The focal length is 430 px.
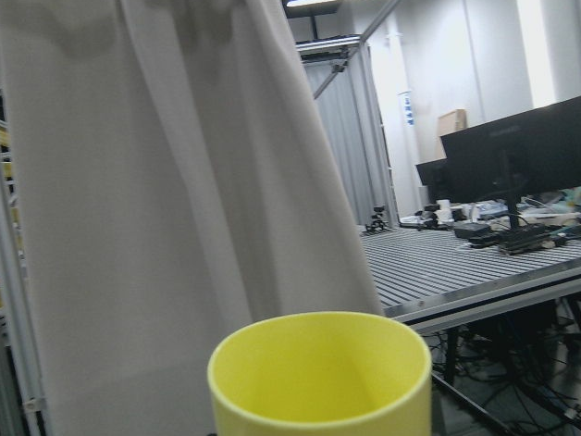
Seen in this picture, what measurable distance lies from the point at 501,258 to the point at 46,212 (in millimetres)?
948

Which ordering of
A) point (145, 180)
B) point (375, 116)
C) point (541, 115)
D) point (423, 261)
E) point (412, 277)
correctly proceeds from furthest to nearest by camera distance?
point (375, 116)
point (541, 115)
point (423, 261)
point (412, 277)
point (145, 180)

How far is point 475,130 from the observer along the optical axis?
1696mm

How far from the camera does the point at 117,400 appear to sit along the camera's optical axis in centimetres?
71.4

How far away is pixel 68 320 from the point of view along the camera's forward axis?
69.7cm

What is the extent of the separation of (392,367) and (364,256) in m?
0.563

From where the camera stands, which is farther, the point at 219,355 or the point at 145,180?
the point at 145,180

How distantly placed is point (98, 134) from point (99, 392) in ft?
1.422

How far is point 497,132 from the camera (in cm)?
162.3

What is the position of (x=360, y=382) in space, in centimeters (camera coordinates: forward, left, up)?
(16.7, -2.7, -6.4)

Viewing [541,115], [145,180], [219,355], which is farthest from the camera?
[541,115]

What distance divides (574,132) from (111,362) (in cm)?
148.9

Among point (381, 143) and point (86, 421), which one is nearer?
point (86, 421)

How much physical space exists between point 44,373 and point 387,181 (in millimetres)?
1643

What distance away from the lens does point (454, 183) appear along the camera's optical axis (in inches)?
73.87

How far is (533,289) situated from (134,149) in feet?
2.677

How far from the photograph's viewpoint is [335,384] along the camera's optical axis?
0.563 ft

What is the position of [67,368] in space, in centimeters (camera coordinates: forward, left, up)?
(68.8, 35.7, -24.2)

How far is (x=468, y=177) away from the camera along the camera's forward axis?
1794 millimetres

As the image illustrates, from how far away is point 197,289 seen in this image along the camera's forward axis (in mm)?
743

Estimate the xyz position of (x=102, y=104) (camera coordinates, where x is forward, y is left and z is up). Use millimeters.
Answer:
(751, 329, 199)

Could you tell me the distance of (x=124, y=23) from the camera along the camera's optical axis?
2.449ft

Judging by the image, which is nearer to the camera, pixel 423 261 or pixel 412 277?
pixel 412 277
